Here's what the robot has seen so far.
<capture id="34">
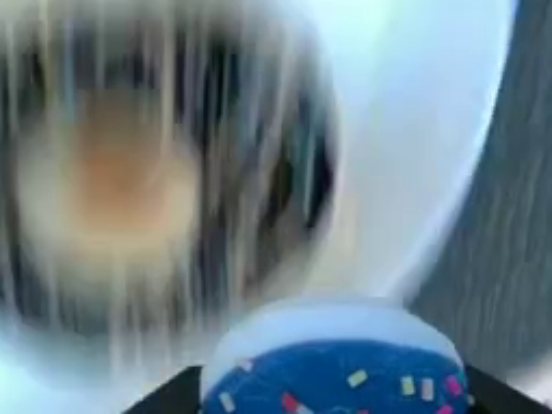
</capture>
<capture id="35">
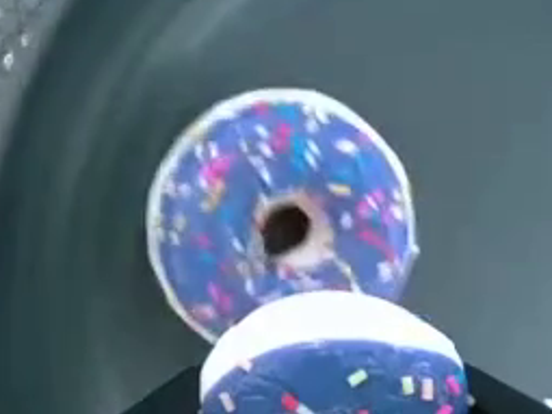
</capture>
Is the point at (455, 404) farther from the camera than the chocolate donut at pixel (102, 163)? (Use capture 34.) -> No
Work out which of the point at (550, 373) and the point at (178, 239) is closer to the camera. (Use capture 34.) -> It's the point at (178, 239).
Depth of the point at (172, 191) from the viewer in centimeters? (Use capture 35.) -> Close to 12.1 cm.
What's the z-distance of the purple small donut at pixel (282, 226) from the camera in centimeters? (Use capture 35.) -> 12.7 cm, roughly.
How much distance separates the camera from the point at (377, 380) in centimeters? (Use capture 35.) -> Roughly 8.2 cm from the viewpoint.
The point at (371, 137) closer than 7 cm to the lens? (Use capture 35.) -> No
